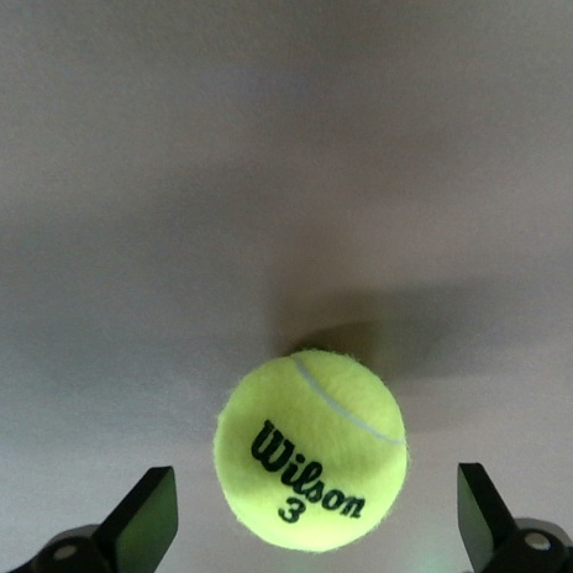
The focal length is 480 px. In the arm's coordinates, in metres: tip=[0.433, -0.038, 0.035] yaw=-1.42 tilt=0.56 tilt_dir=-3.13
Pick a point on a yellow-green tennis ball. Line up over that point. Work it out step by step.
Yellow-green tennis ball: pixel (311, 457)
Going straight down, the gripper lands at: (317, 472)
Gap right in the picture ≈ 0.001 m
Gap up in the picture ≈ 0.024 m
Picture right, in the arm's axes = (cos(yaw), sin(yaw)) = (cos(-1.42), sin(-1.42)) = (0.150, -0.989)
Picture up, in the arm's axes = (-sin(yaw), cos(yaw)) = (0.989, 0.150)
Move = gap right * picture right + gap up * picture up = 0.001 * (0.150, -0.989) + 0.024 * (0.989, 0.150) = (0.024, 0.003) m
Goal = tip + move = (0.433, -0.038) + (0.024, 0.003) = (0.457, -0.035) m
Distance to move = sqrt(0.024^2 + 0.003^2) = 0.024 m
Lined up to begin with (within 0.02 m)? 0.024 >= 0.02, so no
